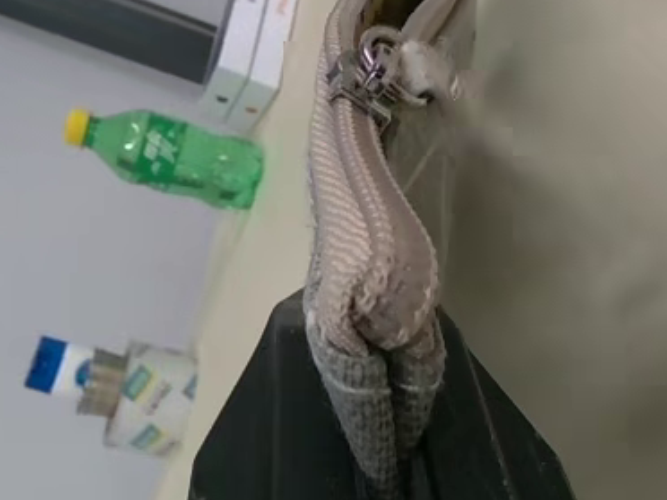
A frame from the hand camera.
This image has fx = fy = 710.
Comparing how far the spot at 585,242 and the spot at 232,481 are from the camera, the nearer is the spot at 232,481.
In camera coordinates, the spot at 126,20 has a depth of 34.4 in.
The distance from the camera to the spot at 216,67 is 21.6 in.
The spot at 201,482 lies at roughly 2.4 in from the camera.
The range from the camera to the spot at 538,443 is 2.6 in.
From where the picture was taken, the spot at 585,192 is about 6.3 in away.
